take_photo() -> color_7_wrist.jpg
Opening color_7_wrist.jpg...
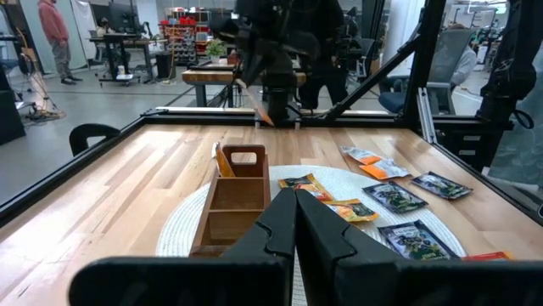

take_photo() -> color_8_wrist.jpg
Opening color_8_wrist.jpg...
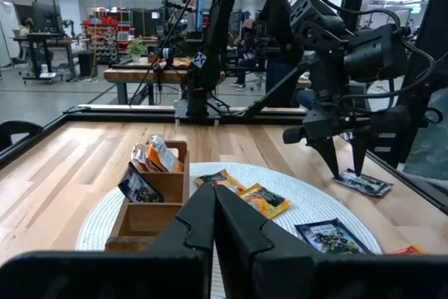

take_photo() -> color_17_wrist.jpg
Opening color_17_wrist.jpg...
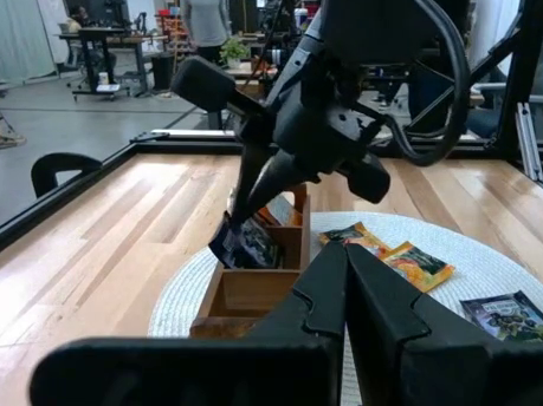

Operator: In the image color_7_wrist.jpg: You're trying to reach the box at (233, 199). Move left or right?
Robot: Left.
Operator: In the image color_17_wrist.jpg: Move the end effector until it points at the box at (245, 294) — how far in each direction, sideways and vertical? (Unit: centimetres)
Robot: Left: 6.9 centimetres, down: 12.8 centimetres.
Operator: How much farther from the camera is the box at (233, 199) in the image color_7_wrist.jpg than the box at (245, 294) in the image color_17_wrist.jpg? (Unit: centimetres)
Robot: 6.5 centimetres.
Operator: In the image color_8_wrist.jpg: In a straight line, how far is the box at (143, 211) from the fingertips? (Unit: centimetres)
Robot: Roughly 22.0 centimetres.
